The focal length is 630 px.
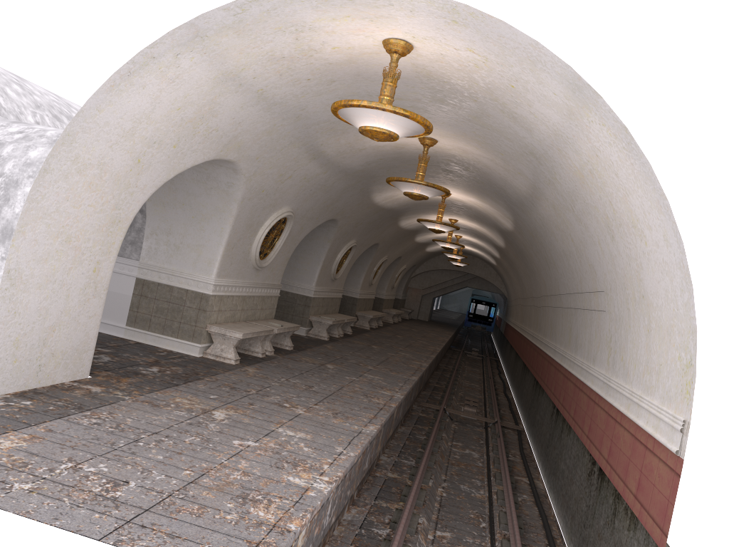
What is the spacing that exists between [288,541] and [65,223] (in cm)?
379

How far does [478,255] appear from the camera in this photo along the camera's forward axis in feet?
101

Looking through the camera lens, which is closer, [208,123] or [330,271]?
[208,123]

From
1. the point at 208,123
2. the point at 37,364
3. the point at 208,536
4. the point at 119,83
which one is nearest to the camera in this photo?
the point at 208,536

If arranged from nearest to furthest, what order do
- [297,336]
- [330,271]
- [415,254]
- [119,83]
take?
[119,83] → [297,336] → [330,271] → [415,254]

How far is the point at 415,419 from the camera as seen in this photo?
44.3 ft

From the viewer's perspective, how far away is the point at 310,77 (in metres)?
7.01

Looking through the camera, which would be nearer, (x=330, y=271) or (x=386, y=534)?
(x=386, y=534)

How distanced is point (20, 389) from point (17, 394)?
0.12 meters

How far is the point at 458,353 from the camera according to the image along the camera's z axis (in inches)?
1233

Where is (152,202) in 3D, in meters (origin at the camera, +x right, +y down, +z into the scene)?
(-3.27, -1.10, 9.76)

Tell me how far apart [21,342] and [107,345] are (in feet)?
10.7

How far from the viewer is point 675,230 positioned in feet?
14.9

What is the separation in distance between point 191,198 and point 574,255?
5699 mm

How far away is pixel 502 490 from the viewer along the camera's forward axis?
9.44 metres

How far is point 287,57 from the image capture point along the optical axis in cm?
639

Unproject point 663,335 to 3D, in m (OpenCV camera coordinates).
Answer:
(2.48, 0.52, 5.22)

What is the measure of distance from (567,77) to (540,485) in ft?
25.1

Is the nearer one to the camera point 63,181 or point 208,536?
point 208,536

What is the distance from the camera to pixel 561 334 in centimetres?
1159

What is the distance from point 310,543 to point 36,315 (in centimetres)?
338

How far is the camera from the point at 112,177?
636 cm

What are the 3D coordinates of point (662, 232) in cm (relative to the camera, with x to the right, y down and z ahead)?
(229, -31, 485)
